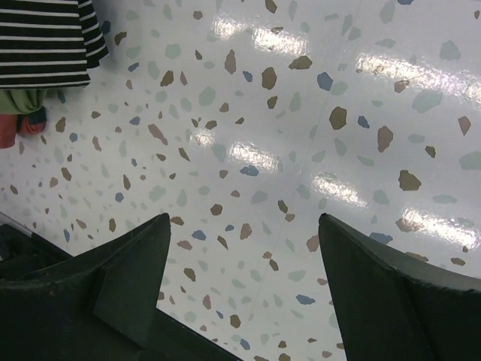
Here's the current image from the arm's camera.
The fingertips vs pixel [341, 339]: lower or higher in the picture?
In the picture, the fingertips appear higher than pixel [341, 339].
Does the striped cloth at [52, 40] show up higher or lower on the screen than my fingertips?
In the photo, the striped cloth at [52, 40] appears higher than the fingertips.
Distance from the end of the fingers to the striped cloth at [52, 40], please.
26.1 cm away.
